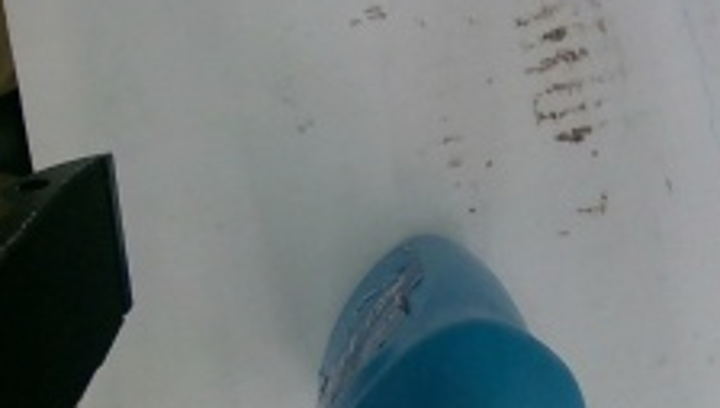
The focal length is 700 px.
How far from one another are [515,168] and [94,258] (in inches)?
9.43

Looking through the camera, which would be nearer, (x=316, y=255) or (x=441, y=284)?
(x=441, y=284)

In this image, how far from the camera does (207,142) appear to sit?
0.309 metres

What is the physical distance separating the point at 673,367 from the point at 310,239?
0.169 m

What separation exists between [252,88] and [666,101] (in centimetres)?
18.3

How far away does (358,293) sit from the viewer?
295 millimetres

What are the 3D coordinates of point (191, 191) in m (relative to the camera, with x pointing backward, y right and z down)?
(-0.311, -0.074, -0.006)

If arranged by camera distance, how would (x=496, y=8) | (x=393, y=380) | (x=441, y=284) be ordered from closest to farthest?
(x=393, y=380) → (x=441, y=284) → (x=496, y=8)

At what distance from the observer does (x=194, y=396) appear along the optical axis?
1.039ft

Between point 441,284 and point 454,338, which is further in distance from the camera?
point 441,284

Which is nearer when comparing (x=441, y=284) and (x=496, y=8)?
(x=441, y=284)

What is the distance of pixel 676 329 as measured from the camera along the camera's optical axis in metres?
0.311

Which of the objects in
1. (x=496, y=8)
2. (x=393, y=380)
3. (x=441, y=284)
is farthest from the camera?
(x=496, y=8)

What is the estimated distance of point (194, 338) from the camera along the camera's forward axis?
31.5cm

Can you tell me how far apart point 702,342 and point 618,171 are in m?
0.083

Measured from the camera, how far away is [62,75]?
1.012 ft

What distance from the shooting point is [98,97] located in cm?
30.9

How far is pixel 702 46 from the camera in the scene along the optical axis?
0.302 meters

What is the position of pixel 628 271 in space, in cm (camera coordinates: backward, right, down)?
(-31.0, 11.8, 2.9)

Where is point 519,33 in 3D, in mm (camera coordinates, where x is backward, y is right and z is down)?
(-303, 70, -76)

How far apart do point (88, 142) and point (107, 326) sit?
235mm

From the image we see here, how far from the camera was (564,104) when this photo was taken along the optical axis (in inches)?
12.00

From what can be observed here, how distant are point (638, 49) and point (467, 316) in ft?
0.637
